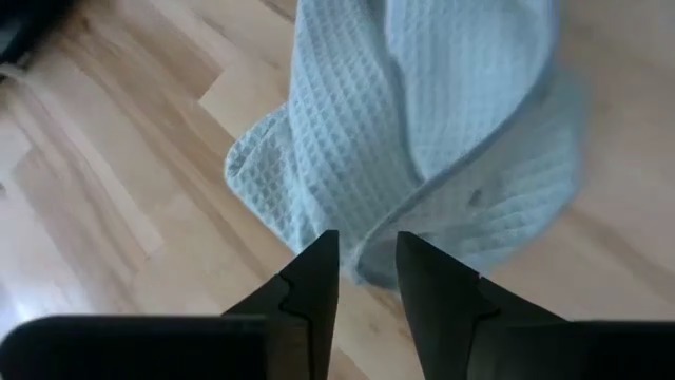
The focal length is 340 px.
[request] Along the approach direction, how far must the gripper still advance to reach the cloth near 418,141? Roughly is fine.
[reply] 0.09 meters ahead.
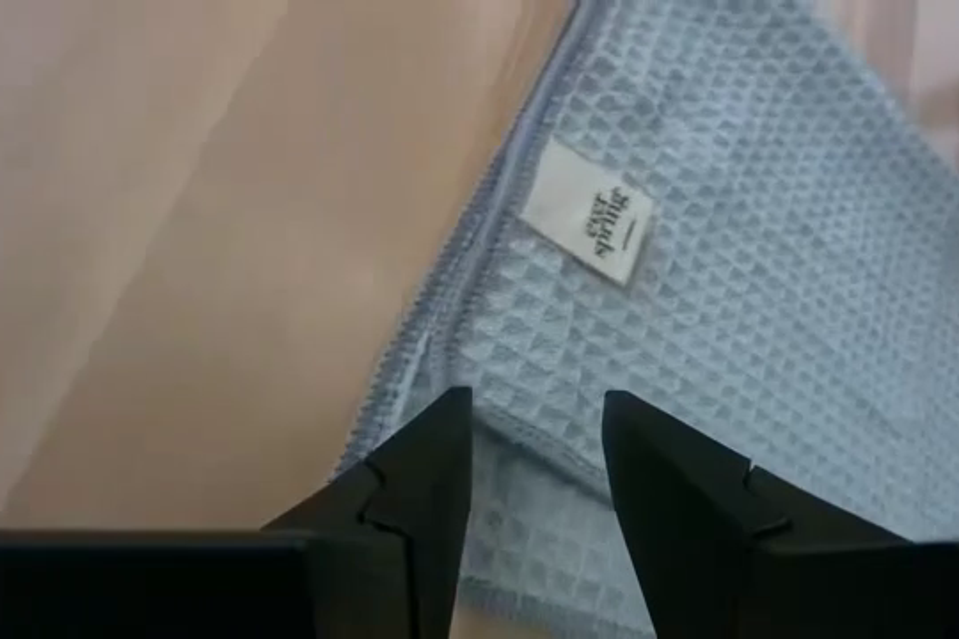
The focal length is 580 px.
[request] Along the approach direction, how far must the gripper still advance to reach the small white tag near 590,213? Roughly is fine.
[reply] 0.04 meters ahead.
